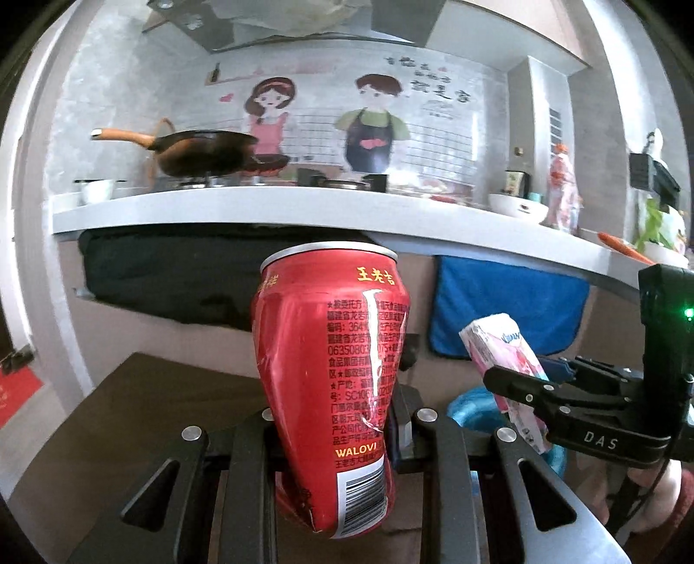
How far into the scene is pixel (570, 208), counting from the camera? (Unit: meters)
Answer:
0.537 meters
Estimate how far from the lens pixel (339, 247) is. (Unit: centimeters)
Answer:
7.8 centimeters
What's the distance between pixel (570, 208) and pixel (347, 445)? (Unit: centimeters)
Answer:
84.3 centimeters
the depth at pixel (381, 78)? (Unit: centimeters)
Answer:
73.8 centimeters
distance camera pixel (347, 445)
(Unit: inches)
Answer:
2.6 inches
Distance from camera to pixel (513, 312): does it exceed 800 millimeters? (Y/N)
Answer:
N
